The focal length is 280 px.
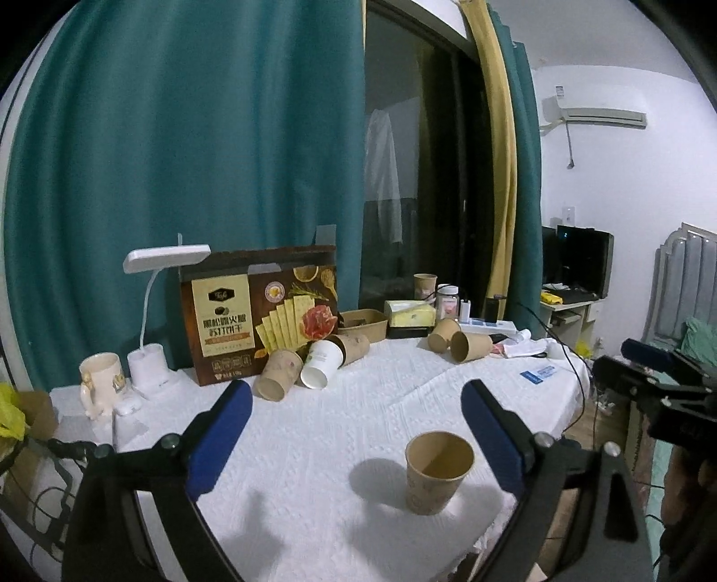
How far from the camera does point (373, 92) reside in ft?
4.27

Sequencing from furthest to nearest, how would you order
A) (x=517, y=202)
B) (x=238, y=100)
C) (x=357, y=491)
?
(x=517, y=202) → (x=238, y=100) → (x=357, y=491)

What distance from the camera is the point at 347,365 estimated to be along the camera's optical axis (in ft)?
1.96

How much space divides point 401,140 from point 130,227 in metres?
1.48

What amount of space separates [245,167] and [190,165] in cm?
13.0

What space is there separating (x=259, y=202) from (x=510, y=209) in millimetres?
1023

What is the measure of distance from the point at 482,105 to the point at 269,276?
4.409ft

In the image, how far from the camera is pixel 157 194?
0.43 m

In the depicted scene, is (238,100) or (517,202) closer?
(238,100)

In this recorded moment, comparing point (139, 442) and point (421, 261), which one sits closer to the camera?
point (139, 442)

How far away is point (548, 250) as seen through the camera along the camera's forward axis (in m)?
1.47

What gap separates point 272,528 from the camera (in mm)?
213

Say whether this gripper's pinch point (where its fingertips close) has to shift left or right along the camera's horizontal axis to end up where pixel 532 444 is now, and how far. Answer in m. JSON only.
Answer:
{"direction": "right", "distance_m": 0.055}

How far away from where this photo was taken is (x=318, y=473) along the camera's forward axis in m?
0.30

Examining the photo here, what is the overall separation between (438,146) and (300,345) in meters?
1.26

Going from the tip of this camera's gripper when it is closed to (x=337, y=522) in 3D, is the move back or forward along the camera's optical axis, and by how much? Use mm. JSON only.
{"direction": "forward", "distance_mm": 100}

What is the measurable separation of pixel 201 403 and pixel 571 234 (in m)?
2.17

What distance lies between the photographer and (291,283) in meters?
0.54

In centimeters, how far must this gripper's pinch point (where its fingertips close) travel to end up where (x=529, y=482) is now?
9.3

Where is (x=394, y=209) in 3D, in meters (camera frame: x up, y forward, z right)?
(0.562, 1.538, 0.232)

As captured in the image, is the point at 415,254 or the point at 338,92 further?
the point at 415,254

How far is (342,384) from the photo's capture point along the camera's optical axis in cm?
52.0

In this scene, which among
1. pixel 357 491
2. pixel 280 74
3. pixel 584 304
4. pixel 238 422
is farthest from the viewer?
pixel 584 304

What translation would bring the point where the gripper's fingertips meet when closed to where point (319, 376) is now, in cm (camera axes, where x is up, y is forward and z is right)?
(-9.7, 36.1, -6.6)

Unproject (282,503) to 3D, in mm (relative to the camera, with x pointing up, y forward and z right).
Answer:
(-231, 251, -84)

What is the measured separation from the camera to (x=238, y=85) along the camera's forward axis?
0.43 meters

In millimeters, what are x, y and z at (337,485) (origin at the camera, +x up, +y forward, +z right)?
(-222, 285, -21)
